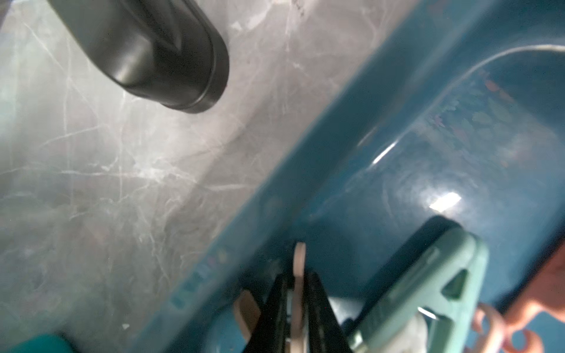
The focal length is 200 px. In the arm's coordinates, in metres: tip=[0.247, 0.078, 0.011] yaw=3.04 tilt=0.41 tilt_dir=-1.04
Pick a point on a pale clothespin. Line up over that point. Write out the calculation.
Pale clothespin: at (299, 254)
Spot straight below the gripper: (293, 282)
Gap right in the image ~ 0.004 m
Gap up in the image ~ 0.018 m
Image right, in the arm's axes = (cos(yaw), sin(yaw)) = (cos(3.04), sin(3.04)) = (-0.995, 0.101)
Image up, in the arm's axes = (-sin(yaw), cos(yaw)) = (-0.101, -0.995)
Move = gap right * image right + gap up * image up = 0.004 * (-0.995, 0.101) + 0.018 * (-0.101, -0.995) = (-0.006, -0.018) m
Goal = tip + move = (0.247, 0.078) + (-0.006, -0.018) = (0.241, 0.060) m
Distance to move = sqrt((-0.006)**2 + (-0.018)**2) = 0.019 m
Lined up already (within 0.02 m)? 0.019 < 0.02, so yes
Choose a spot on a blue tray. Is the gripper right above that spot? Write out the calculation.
Blue tray: at (382, 137)
Spot straight below the gripper: (293, 282)
Gap right in the image ~ 0.035 m
Gap up in the image ~ 0.066 m
Image right, in the arm's axes = (cos(yaw), sin(yaw)) = (cos(3.04), sin(3.04)) = (-0.995, 0.101)
Image up, in the arm's axes = (-sin(yaw), cos(yaw)) = (-0.101, -0.995)
Move = gap right * image right + gap up * image up = 0.035 * (-0.995, 0.101) + 0.066 * (-0.101, -0.995) = (-0.041, -0.062) m
Goal = tip + move = (0.247, 0.078) + (-0.041, -0.062) = (0.206, 0.016) m
Distance to move = sqrt((-0.041)**2 + (-0.062)**2) = 0.074 m
Lined up (within 0.02 m)? 0.074 >= 0.02, so no
